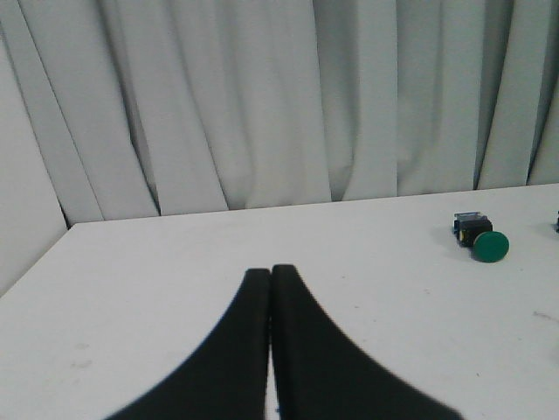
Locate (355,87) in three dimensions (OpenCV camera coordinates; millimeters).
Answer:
(105, -143, 594)

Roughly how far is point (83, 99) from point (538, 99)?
25.27 inches

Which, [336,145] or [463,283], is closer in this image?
[463,283]

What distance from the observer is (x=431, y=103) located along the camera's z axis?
2.020 feet

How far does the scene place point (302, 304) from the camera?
9.6 cm

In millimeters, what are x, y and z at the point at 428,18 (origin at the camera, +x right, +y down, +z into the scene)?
(196, -226, 569)

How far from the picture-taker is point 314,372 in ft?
0.224

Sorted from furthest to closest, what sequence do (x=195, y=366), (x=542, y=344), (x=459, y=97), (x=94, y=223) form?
1. (x=94, y=223)
2. (x=459, y=97)
3. (x=542, y=344)
4. (x=195, y=366)

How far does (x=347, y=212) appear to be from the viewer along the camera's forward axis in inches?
25.90

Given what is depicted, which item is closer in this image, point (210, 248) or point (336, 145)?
point (210, 248)

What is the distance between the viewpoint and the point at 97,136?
0.638m

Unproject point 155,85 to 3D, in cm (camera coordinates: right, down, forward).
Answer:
(-17.4, -14.7, 60.0)

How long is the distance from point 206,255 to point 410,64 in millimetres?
386

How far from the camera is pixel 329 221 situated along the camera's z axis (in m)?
0.633

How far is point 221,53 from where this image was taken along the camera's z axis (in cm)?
58.9

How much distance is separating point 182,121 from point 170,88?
4.8cm

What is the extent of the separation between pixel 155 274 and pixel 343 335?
50.5 centimetres

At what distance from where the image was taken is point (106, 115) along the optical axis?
0.624 m

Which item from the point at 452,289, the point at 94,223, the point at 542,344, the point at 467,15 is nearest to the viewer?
the point at 542,344

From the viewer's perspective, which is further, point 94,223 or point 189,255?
point 94,223

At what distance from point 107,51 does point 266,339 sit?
1.971 ft

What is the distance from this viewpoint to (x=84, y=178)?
66.9 cm

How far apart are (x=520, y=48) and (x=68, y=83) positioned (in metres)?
0.616
